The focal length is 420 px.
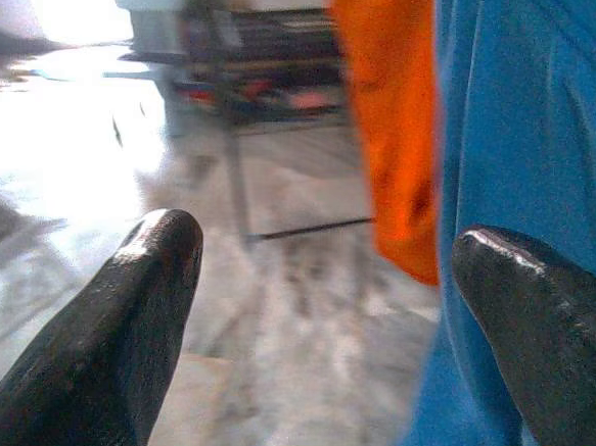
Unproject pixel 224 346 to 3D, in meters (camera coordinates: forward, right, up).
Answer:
(0.946, -0.165, -0.280)

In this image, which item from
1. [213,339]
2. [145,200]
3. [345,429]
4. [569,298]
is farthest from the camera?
[145,200]

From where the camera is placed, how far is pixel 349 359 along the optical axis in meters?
0.91

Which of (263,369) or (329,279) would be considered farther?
(329,279)

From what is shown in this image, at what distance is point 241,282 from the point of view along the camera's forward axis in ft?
3.53

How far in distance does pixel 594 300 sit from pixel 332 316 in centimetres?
94.6

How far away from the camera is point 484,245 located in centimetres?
9.0

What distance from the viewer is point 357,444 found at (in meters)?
0.80

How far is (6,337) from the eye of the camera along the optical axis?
38.56 inches

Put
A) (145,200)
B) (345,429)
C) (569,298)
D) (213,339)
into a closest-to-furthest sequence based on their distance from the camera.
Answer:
(569,298) → (345,429) → (213,339) → (145,200)

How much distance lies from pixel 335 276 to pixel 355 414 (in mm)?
350

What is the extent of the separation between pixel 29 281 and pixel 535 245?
128.5 cm

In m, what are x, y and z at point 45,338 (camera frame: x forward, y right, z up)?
(0.060, -0.036, -0.016)

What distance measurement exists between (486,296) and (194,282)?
0.07 meters

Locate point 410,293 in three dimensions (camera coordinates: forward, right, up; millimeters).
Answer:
(1026, 281, -175)

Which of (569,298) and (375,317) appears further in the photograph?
(375,317)

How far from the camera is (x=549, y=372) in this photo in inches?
2.67

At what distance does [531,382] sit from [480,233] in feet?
0.11

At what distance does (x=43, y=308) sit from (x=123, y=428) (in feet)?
3.79

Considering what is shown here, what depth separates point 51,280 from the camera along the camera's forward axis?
1111 mm

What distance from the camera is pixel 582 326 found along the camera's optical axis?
62 mm

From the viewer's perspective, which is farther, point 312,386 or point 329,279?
point 329,279

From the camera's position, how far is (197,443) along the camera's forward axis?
2.667ft
